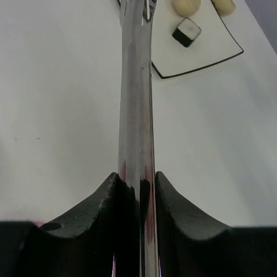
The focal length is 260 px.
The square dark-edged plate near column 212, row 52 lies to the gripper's right.
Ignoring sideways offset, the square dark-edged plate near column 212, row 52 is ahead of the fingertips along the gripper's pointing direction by 39.1cm.
